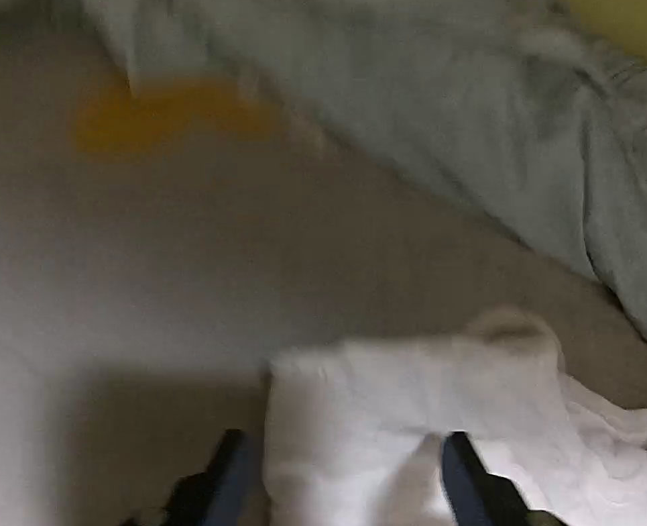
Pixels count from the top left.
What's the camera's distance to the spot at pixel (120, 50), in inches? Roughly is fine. 9 in.
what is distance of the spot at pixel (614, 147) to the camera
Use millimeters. 340 mm.
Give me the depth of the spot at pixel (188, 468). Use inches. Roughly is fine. 5 in.
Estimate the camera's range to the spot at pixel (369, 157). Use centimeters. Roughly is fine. 32 cm.
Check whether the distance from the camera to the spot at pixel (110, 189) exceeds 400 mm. No.
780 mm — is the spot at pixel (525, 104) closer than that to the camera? Yes.
